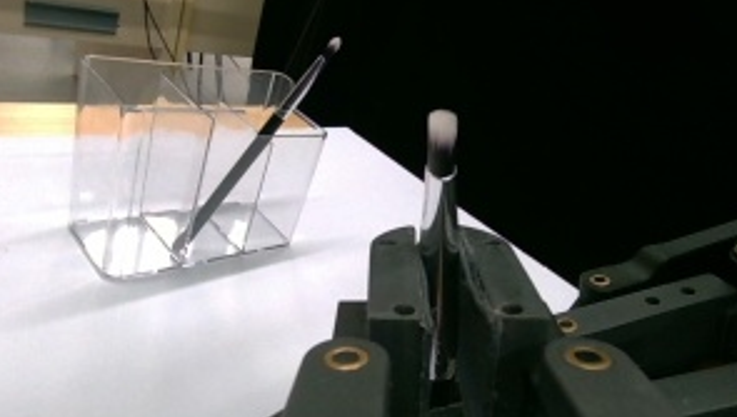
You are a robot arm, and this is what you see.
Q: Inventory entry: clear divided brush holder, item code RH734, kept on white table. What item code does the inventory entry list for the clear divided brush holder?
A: The item code listed for the holder is RH734.
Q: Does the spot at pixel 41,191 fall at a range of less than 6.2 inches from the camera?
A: No.
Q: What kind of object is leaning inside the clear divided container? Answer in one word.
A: Brush
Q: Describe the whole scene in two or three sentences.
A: A dark gripper holds a small brush upright between its jaws in the foreground. Behind it, a clear plastic container with compartments stands on a white surface, with another brush leaning inside it. The background is mostly black on the right, with a beige area at the upper left.
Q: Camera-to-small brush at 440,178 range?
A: 3.8 inches.
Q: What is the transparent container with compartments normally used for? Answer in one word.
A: Storage
